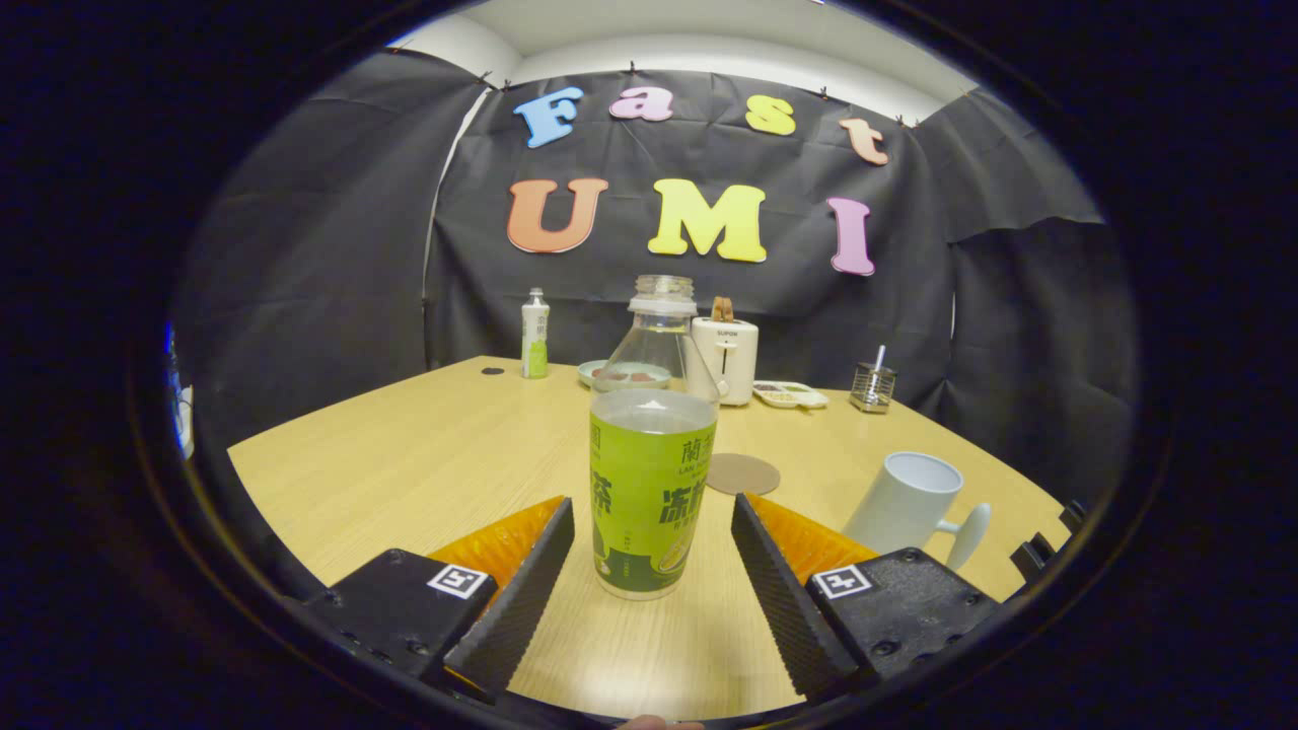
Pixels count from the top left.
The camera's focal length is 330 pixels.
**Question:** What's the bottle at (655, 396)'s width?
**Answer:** approx. 5.5 cm

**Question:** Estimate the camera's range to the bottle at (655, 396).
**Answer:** approx. 13.9 cm

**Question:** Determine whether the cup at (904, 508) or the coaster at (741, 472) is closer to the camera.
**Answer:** the cup

